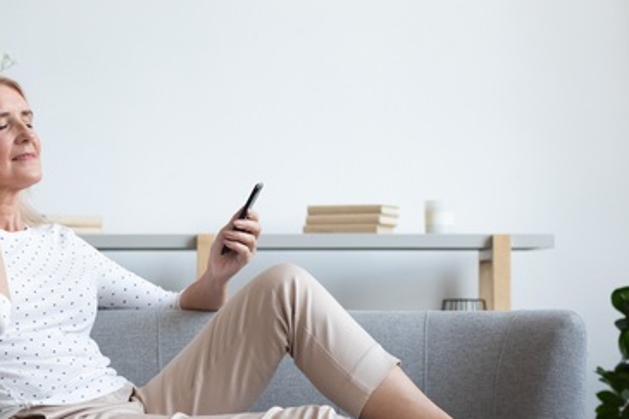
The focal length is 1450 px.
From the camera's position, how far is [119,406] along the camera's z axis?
8.77 feet

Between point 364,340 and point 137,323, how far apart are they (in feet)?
1.82

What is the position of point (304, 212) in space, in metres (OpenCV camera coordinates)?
(-0.03, 0.01, 3.74)

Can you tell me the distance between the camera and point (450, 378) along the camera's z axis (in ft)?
9.46

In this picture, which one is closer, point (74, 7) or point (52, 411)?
point (52, 411)

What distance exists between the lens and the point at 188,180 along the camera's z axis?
12.2ft

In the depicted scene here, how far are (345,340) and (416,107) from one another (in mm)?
1272

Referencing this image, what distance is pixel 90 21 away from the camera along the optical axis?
373 centimetres

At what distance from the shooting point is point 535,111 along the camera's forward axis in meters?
3.82

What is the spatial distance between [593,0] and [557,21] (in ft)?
0.36

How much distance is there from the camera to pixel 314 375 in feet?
8.75

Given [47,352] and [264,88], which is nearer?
[47,352]

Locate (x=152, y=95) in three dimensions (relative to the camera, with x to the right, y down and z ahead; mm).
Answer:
(-417, -293, 3739)

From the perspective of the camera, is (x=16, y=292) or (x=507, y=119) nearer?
(x=16, y=292)

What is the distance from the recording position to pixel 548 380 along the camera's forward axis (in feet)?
9.08

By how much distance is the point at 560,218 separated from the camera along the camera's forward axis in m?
3.82

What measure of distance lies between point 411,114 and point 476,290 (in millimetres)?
483

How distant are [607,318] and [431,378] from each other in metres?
1.08

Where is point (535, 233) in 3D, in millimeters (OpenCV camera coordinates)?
(541, 60, 3623)

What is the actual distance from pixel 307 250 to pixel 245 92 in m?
0.44

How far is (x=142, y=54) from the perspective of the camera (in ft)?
12.3
